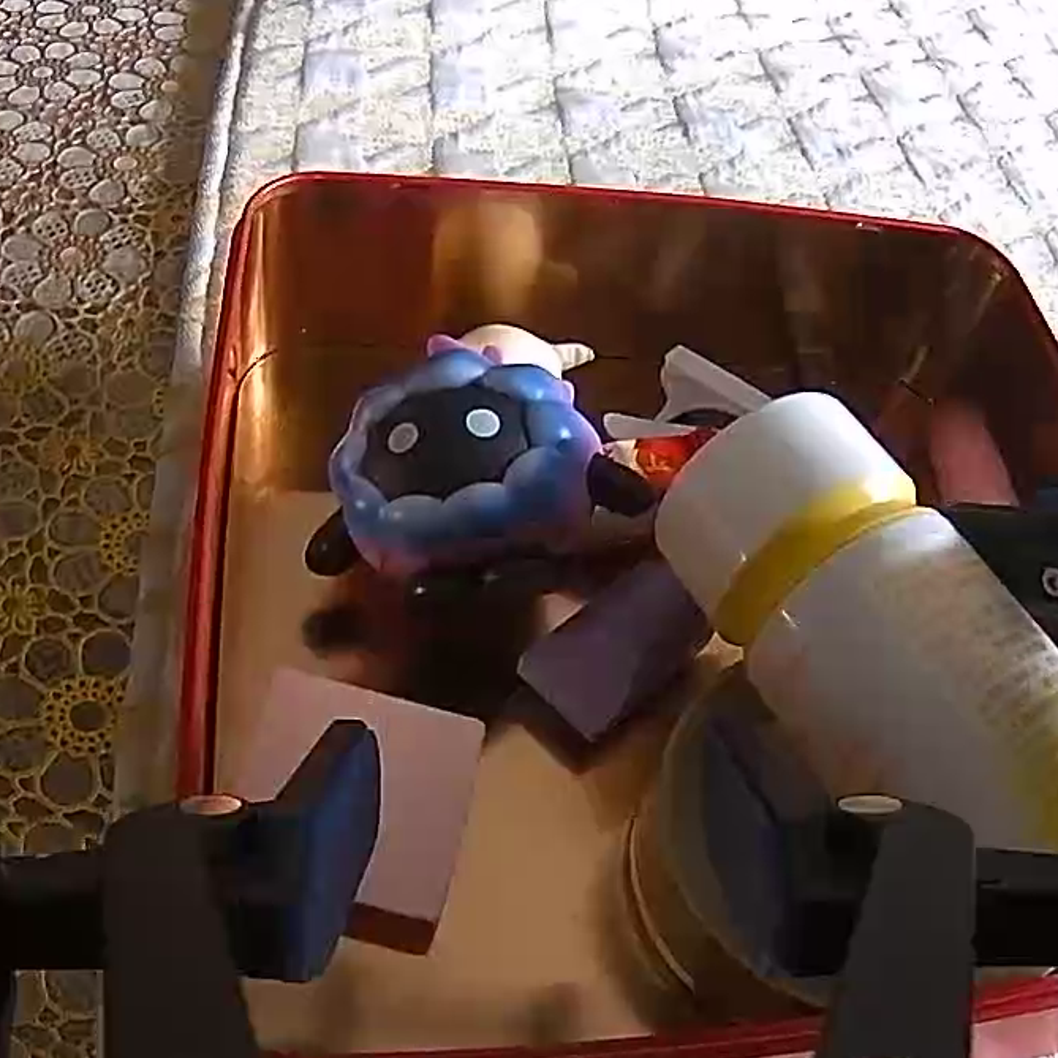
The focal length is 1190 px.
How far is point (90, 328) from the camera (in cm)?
29.9
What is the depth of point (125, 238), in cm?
32.3
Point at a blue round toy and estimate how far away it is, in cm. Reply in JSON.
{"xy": [467, 465], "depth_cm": 21.3}
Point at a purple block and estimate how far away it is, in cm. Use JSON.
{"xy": [609, 663], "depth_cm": 22.7}
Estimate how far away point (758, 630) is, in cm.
19.3
